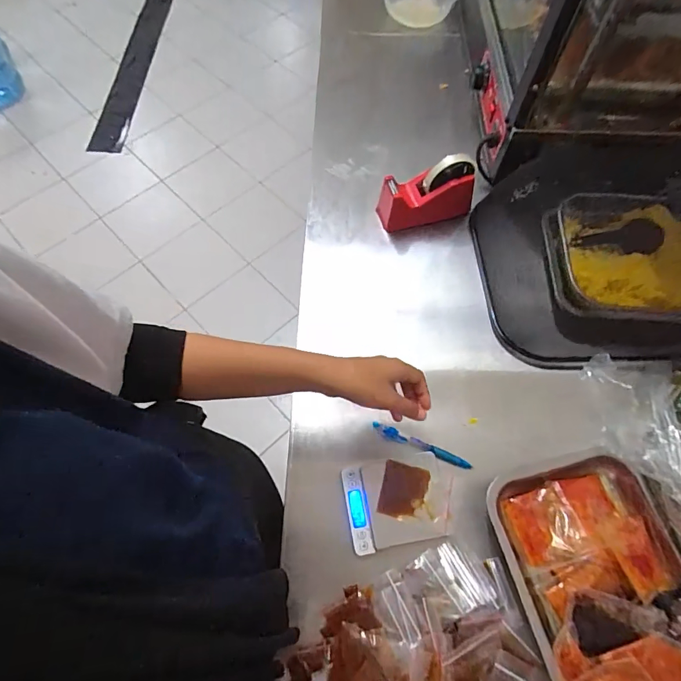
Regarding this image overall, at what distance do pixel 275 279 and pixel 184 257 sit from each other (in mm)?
362

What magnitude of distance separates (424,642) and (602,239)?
2.053 ft

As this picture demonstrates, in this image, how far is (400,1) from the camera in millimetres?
930

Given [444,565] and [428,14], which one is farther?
[428,14]

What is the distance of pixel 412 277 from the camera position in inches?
26.24

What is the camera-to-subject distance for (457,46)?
0.947 m

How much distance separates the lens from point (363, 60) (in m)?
0.980

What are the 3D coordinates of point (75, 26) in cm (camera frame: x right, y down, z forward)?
(-131.2, -155.6, 210.2)

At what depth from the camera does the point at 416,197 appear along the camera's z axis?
0.701 metres

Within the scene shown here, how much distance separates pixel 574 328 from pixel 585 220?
6.85 inches

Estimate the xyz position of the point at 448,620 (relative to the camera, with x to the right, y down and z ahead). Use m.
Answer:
(0.117, 0.304, 0.459)

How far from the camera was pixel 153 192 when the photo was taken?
1794 mm

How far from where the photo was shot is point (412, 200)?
2.251 feet

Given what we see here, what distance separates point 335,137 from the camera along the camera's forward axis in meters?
0.855

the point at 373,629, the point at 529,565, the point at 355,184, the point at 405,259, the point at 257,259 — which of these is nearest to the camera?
the point at 373,629

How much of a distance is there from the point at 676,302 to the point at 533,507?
0.353 meters

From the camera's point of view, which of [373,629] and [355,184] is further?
[355,184]

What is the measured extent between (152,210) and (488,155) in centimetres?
145.7

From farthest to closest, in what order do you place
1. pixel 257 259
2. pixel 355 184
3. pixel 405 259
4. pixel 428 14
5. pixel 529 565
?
pixel 257 259
pixel 428 14
pixel 355 184
pixel 405 259
pixel 529 565

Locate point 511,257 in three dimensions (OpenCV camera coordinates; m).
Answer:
(0.292, -0.141, 0.722)

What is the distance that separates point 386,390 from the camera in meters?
0.434

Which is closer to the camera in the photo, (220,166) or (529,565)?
(529,565)

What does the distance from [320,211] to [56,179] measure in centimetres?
158.5
